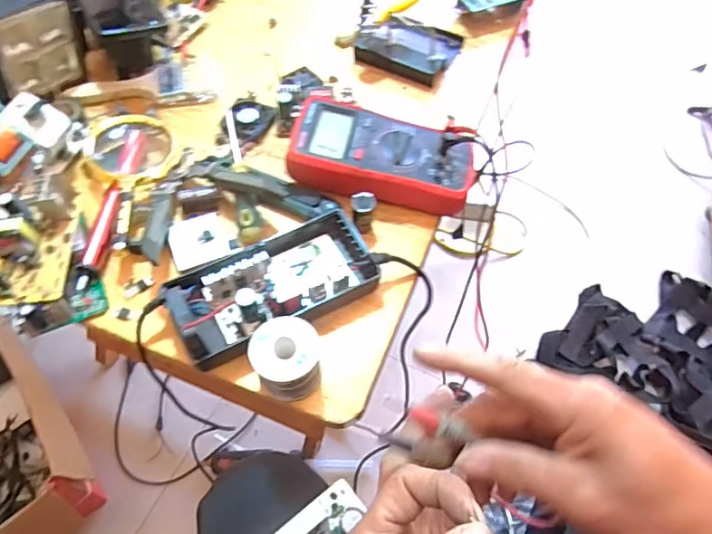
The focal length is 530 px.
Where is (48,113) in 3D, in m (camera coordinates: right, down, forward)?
(-0.323, -0.161, 0.555)

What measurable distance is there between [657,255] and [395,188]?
901mm

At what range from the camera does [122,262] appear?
50.1 centimetres

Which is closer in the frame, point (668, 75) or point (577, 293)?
point (577, 293)

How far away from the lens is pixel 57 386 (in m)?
0.982

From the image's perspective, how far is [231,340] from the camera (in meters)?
0.450

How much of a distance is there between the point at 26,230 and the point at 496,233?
0.950 metres

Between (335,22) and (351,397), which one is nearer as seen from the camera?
(351,397)

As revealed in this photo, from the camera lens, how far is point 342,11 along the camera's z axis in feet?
2.298

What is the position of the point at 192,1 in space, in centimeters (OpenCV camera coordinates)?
(-21.1, -34.1, 68.9)

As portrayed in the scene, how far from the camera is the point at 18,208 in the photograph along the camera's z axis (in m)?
0.472

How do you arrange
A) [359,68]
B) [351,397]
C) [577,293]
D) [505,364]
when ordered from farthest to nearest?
1. [577,293]
2. [359,68]
3. [351,397]
4. [505,364]

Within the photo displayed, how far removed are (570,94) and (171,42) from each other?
1.380 metres

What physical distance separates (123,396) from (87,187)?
56.7 centimetres

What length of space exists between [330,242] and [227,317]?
11.9 centimetres

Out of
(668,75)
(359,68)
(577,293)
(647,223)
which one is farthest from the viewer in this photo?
(668,75)

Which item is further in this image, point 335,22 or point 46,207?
point 335,22

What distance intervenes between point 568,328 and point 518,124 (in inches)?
35.10

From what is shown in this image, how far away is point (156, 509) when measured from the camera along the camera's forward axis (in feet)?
2.875

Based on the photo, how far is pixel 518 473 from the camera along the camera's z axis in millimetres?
266

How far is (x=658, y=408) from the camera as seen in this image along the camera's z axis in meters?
0.968

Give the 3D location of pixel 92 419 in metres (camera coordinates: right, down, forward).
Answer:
(-0.492, 0.286, 0.965)

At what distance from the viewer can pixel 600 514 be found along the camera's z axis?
0.787 feet
